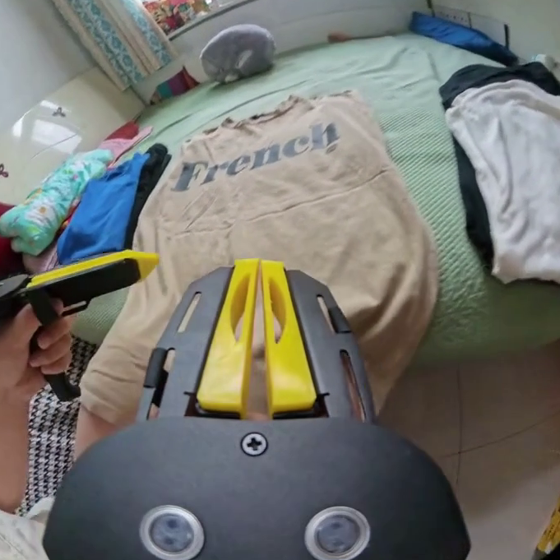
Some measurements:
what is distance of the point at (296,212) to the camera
29.1 centimetres from the camera.
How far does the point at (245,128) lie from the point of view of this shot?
46.9 centimetres.
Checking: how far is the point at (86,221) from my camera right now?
Roughly 39.6 centimetres.
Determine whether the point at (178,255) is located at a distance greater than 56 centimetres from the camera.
nope
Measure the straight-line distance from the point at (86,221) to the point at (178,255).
29.7 centimetres or so.
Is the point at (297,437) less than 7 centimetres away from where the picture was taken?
yep
